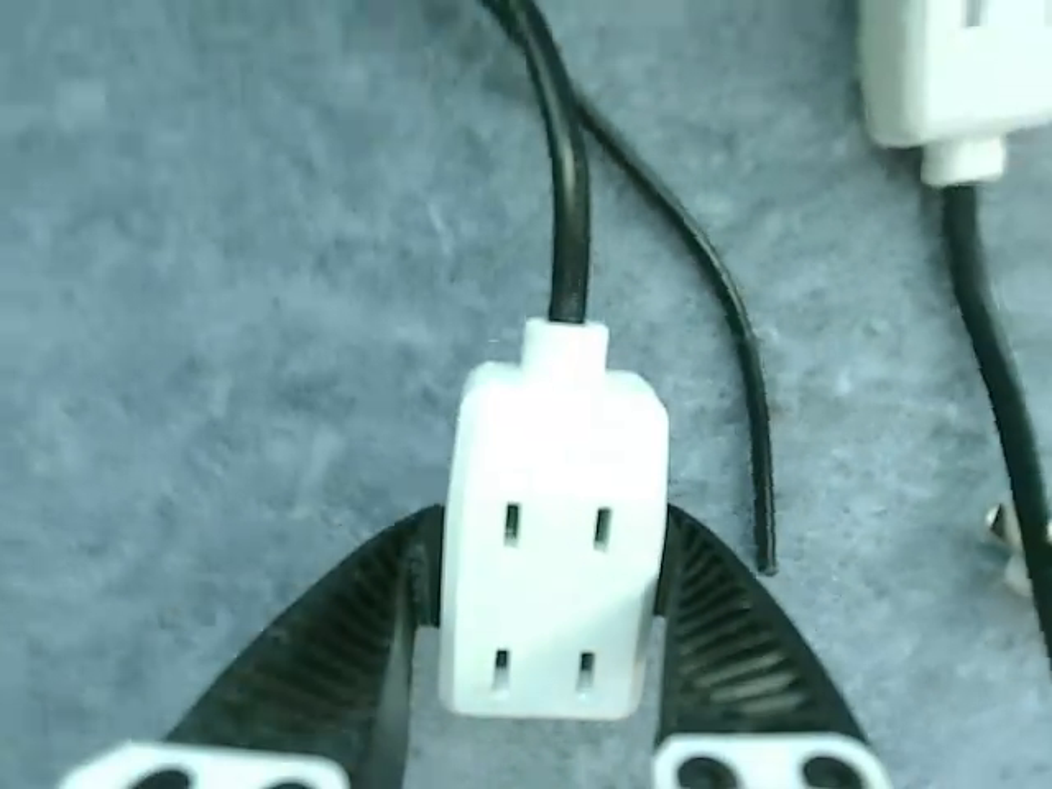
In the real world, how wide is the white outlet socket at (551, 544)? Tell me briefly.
About 0.032 meters, judging by the image.
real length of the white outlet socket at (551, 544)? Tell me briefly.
Approximately 0.058 meters.
